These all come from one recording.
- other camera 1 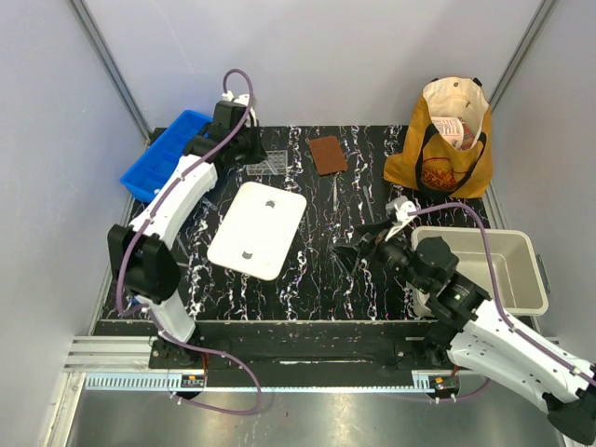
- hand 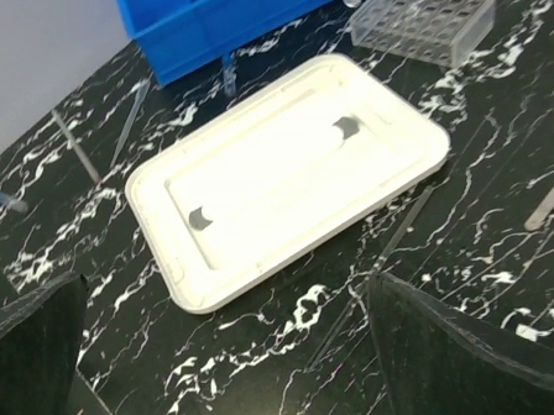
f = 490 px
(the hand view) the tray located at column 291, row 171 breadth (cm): 29.5
